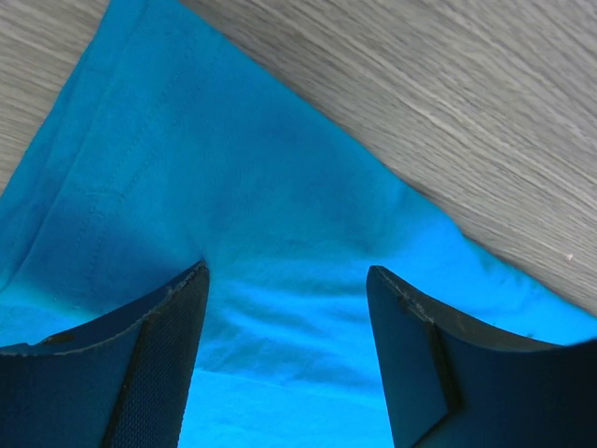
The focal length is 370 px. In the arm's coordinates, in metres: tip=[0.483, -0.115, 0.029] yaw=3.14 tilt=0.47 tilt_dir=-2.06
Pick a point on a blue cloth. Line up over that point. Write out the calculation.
Blue cloth: at (173, 156)
Where the gripper would land: (288, 263)
Offset right in the image ≈ -0.039 m
Offset up in the image ≈ 0.048 m
Image right, in the arm's axes = (cos(yaw), sin(yaw)) = (cos(3.14), sin(3.14)) = (-1.000, 0.002)
Image up, in the arm's axes = (-sin(yaw), cos(yaw)) = (-0.002, -1.000)
Move = offset right × image right + offset up × image up = -0.039 × (-1.000, 0.002) + 0.048 × (-0.002, -1.000) = (0.039, -0.048) m
Goal = tip + move = (0.483, -0.115) + (0.039, -0.048) = (0.522, -0.163) m
Distance to move = √(0.039² + (-0.048)²) = 0.062 m
Already lined up (within 0.02 m)? 0.062 ≥ 0.02, so no
